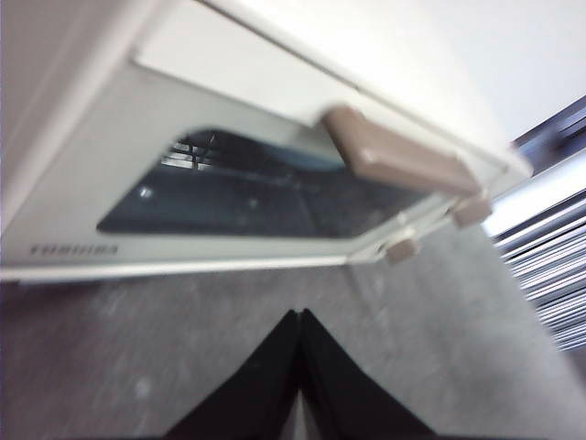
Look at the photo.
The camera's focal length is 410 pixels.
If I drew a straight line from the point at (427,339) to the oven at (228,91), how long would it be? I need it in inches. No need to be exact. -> 18
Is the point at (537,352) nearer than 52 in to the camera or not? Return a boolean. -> True
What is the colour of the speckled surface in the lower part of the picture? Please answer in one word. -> Grey
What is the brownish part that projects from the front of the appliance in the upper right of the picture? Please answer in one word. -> Handle
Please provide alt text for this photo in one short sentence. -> A white oven with a dark glass door stands on a grey surface, viewed at a tilted angle.
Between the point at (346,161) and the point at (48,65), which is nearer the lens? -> point at (48,65)
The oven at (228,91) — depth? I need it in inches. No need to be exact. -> 5
